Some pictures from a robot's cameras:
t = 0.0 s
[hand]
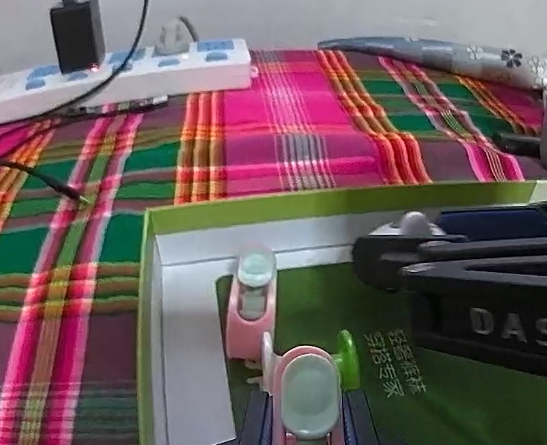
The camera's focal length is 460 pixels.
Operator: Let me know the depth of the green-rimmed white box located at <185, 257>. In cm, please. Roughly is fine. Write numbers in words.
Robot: twenty-one centimetres
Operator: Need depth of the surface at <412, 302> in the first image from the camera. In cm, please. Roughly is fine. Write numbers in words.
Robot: ten centimetres
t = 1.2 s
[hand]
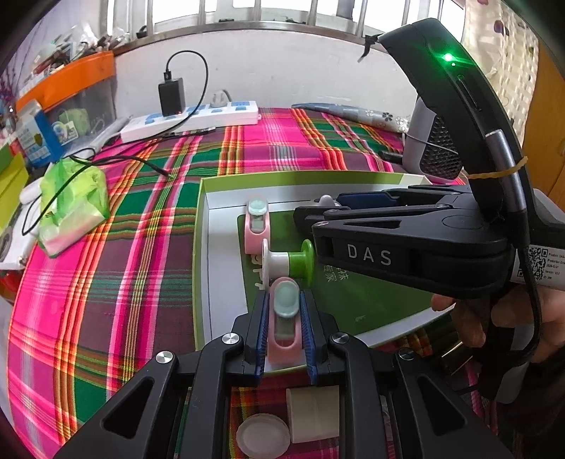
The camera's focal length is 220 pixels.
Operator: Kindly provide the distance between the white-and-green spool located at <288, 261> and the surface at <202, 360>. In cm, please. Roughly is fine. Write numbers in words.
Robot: eight centimetres
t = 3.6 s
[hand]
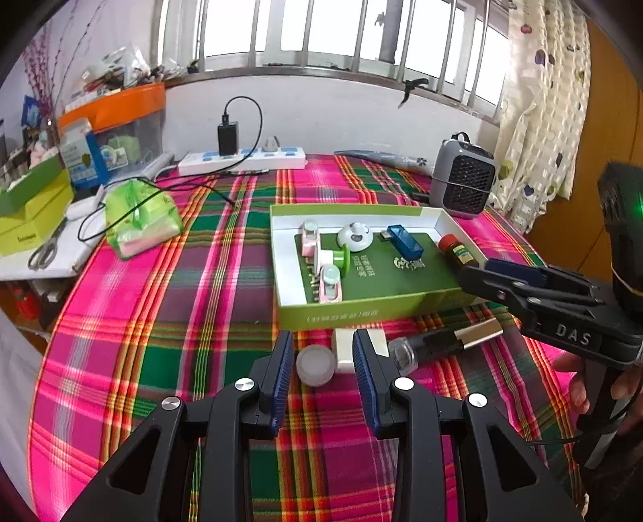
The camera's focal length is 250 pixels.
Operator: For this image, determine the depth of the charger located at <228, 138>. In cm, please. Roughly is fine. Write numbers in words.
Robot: forty centimetres
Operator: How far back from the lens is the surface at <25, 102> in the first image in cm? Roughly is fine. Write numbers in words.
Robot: thirty-five centimetres
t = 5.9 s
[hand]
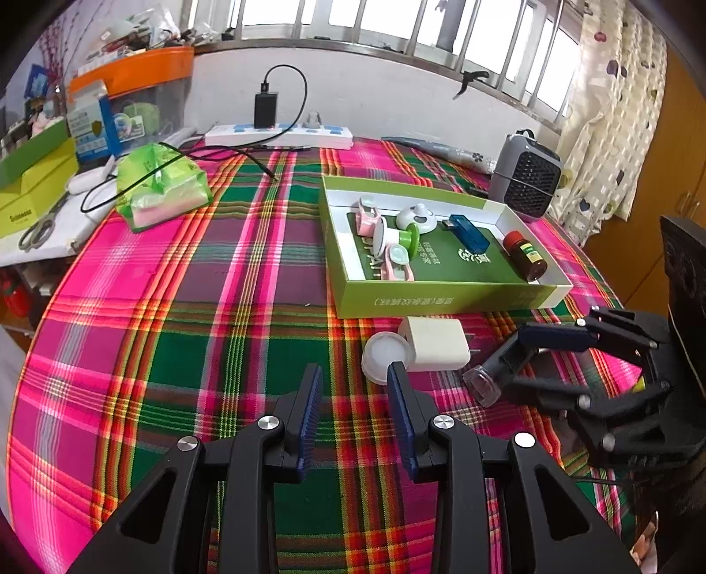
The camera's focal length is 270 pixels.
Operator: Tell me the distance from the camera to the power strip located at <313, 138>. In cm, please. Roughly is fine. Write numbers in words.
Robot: thirty-nine centimetres
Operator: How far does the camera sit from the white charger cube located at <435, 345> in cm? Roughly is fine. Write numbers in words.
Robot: fifteen centimetres
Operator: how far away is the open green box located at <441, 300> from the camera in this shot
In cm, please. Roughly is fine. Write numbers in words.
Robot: eighteen centimetres
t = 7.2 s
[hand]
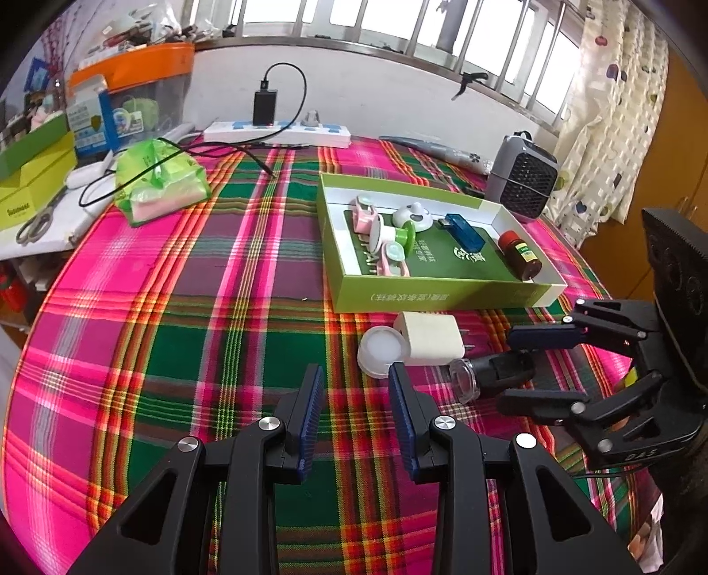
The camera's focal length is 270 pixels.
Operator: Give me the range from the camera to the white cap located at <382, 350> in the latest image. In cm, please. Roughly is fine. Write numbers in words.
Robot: fifteen centimetres
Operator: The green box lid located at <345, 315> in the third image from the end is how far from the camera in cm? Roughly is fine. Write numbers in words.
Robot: nineteen centimetres
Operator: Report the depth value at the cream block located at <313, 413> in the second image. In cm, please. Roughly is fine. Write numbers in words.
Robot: eight centimetres
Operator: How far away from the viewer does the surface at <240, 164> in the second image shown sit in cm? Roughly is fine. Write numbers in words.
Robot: twenty-four centimetres
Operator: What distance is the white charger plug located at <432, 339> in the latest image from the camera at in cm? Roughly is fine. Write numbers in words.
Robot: sixteen centimetres
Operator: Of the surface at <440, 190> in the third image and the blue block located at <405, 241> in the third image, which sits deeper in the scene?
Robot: the surface at <440, 190> in the third image
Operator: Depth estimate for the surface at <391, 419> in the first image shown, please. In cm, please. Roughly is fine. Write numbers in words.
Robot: fifteen centimetres
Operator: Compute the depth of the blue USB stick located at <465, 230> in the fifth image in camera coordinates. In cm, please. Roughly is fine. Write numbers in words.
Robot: twenty-seven centimetres
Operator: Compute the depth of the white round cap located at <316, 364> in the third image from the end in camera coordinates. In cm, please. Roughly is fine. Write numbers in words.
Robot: sixteen centimetres
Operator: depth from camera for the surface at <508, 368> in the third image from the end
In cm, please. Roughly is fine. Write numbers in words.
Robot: eighteen centimetres
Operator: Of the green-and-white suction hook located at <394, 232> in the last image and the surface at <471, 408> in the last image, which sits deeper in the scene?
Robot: the green-and-white suction hook located at <394, 232> in the last image
